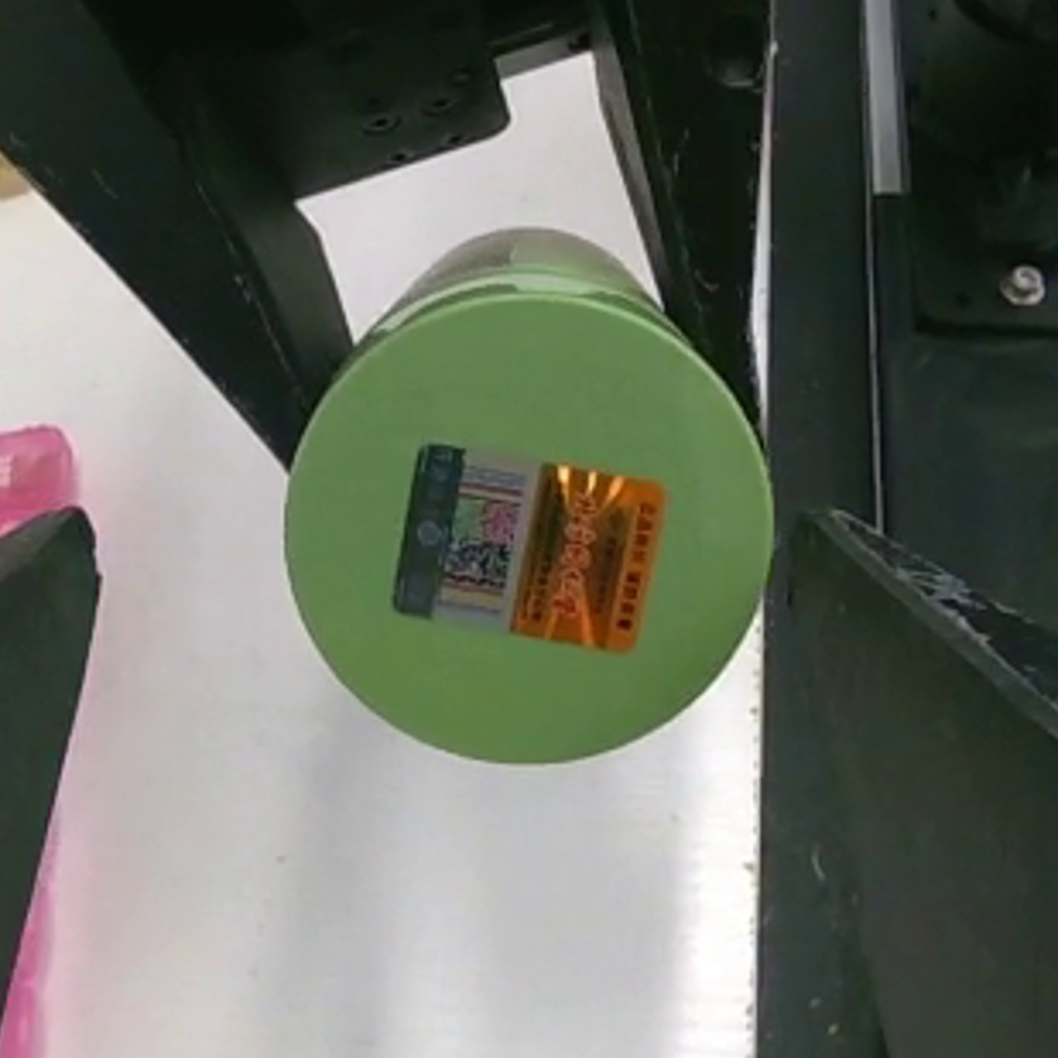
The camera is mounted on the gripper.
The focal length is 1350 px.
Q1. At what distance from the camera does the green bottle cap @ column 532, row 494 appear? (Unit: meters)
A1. Close to 0.137 meters.

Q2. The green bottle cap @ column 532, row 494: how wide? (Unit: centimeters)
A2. About 5.1 centimeters.

